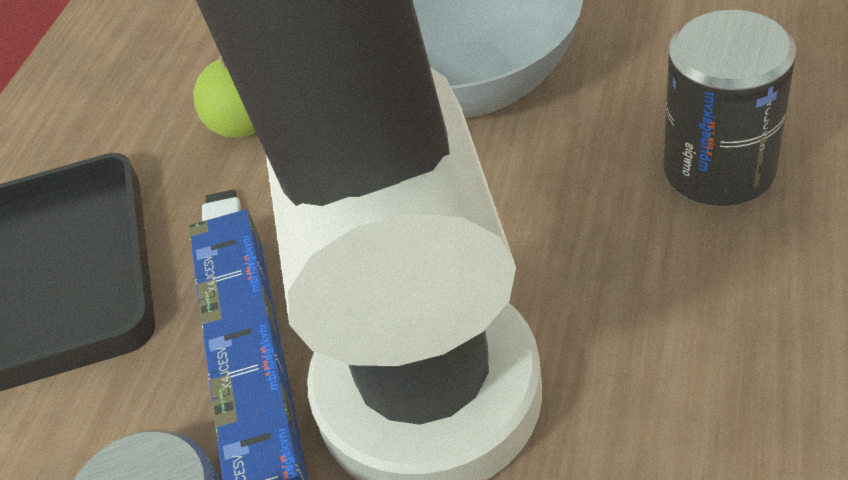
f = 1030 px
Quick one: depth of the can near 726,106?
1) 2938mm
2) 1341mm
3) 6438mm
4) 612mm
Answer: 4
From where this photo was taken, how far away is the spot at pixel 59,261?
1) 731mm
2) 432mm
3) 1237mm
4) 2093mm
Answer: 1
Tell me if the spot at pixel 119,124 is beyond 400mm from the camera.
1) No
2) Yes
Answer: 2
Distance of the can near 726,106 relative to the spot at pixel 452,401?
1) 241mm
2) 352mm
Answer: 1
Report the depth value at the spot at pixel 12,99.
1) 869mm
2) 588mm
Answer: 1
